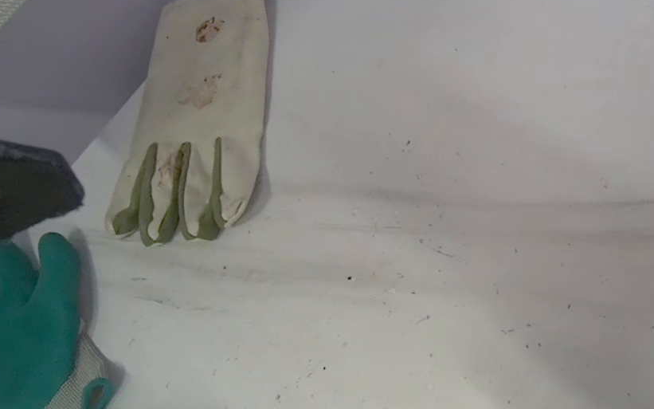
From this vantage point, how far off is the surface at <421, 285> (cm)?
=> About 35.1 centimetres from the camera.
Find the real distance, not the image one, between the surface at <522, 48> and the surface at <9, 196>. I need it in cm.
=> Somewhere around 34.1 centimetres.
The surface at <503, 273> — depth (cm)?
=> 32.4 centimetres from the camera.
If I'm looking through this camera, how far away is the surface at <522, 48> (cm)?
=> 39.5 centimetres or so.
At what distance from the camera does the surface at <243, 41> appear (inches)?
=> That's 21.3 inches.
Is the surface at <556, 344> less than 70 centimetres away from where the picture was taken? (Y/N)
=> Y
